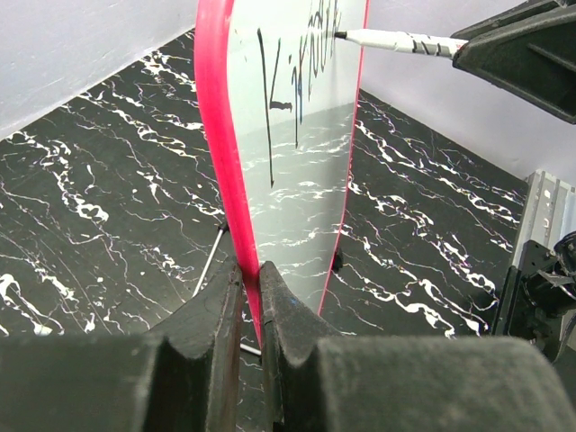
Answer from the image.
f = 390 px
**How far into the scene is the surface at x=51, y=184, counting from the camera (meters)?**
0.491

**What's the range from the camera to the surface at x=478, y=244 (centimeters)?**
63.1

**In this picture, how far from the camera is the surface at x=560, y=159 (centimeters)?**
74.1

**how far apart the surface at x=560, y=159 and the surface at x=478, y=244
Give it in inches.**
10.5

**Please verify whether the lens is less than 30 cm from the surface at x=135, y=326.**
No

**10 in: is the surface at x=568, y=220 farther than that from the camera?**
Yes

